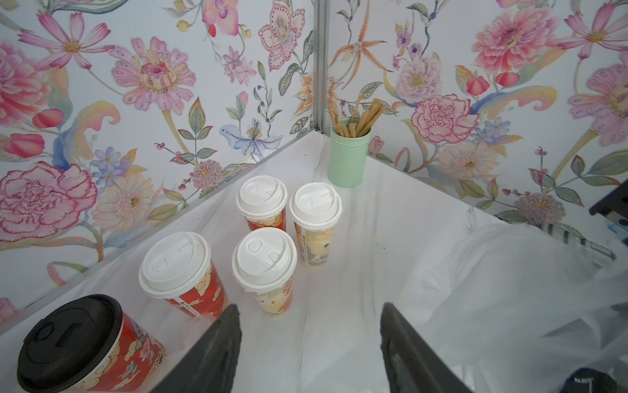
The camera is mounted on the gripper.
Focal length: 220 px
1. From the camera's view, does the gripper sit left or right of the black lid?
a. left
b. right
b
2. Horizontally speaking, would a leftward step take the gripper away from the milk tea cups?
a. Yes
b. No
b
3. would the gripper's fingertips end up beyond the black lid after going 100 mm forward?
a. Yes
b. No
a
